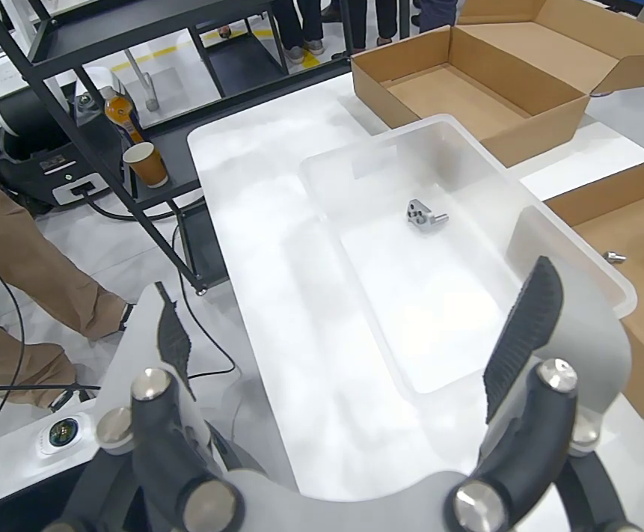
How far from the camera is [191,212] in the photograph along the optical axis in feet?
4.75

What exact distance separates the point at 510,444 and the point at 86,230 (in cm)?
185.4

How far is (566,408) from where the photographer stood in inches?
2.65

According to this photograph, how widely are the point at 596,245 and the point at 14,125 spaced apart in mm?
1884

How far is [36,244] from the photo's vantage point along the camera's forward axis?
3.152ft

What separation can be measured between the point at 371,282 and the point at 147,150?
0.78 metres

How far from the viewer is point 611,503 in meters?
0.07

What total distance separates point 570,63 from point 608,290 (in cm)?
47.4

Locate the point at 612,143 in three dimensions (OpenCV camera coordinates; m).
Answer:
(0.437, -0.181, 0.471)

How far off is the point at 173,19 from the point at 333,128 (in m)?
0.39

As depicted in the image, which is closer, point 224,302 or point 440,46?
point 440,46

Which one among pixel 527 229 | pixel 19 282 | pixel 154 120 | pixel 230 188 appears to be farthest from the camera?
pixel 154 120

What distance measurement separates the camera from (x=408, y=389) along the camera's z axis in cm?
33.4

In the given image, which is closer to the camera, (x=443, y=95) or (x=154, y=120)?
(x=443, y=95)

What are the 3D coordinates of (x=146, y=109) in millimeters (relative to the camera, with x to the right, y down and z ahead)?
(-1007, -886, 2096)

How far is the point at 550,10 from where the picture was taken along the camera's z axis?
1.986 ft

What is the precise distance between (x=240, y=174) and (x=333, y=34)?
7.094 feet

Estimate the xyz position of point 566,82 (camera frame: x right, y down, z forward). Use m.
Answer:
(0.349, -0.261, 0.452)

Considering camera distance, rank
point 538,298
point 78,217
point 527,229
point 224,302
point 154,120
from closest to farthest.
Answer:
point 538,298
point 527,229
point 224,302
point 78,217
point 154,120

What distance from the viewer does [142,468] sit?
0.237ft

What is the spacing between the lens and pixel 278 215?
0.50 m

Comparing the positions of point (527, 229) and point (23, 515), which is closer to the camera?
point (527, 229)

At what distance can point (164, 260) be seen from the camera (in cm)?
141.6
